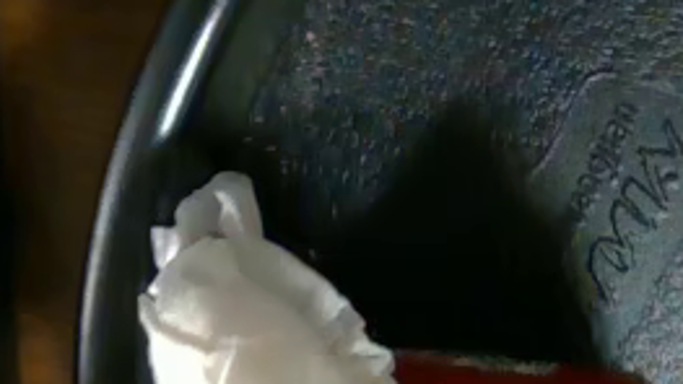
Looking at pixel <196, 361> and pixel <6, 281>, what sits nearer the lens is pixel <196, 361>.
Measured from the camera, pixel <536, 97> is 133 millimetres away.
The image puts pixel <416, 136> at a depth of 137 millimetres.
